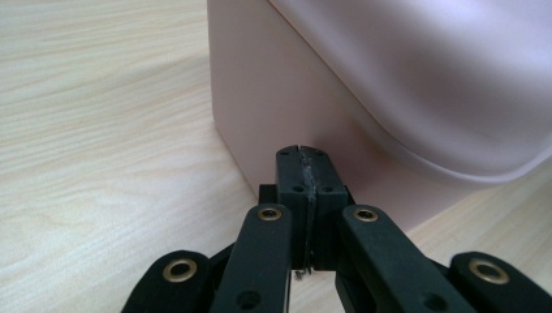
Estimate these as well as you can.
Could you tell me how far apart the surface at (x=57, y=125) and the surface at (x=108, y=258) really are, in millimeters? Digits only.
109
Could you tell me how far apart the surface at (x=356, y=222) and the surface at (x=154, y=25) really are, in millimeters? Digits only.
292
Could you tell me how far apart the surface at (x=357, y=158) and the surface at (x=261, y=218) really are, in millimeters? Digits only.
35
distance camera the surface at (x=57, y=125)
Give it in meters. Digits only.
0.199
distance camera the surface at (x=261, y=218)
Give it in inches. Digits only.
2.8
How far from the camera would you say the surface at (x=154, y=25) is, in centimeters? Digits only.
28.0
